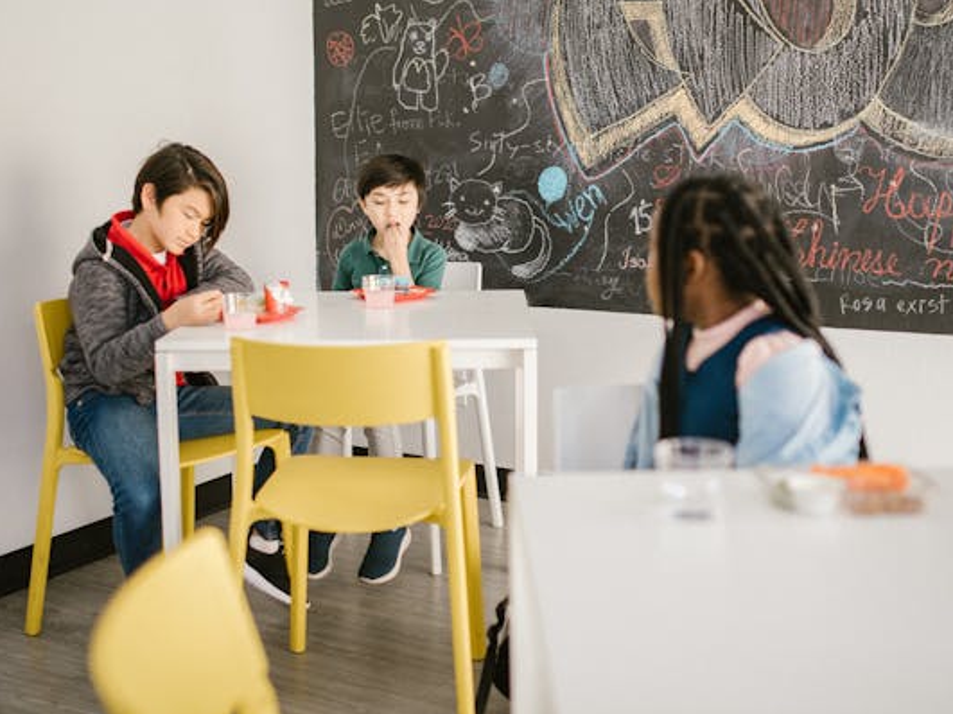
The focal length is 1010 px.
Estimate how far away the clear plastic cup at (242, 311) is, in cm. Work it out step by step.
Opposite edges: (223, 309), (262, 309)
Real size ≈ 9.3 cm
Size in the image = 262 - 223 = 39 px
Depth = focal length × real size / size in the image = 1010 × 9.3 / 39 = 240.8 cm
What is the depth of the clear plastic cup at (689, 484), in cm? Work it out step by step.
Opposite edges: (694, 437), (694, 521)
Real size ≈ 11.1 cm
Size in the image = 521 - 437 = 84 px
Depth = focal length × real size / size in the image = 1010 × 11.1 / 84 = 133.5 cm
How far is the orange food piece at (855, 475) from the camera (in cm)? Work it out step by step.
Opposite edges: (811, 472), (911, 475)
Real size ≈ 12.7 cm
Size in the image = √((911 - 811)² + (475 - 472)²) = 100 px
Depth = focal length × real size / size in the image = 1010 × 12.7 / 100 = 128.3 cm
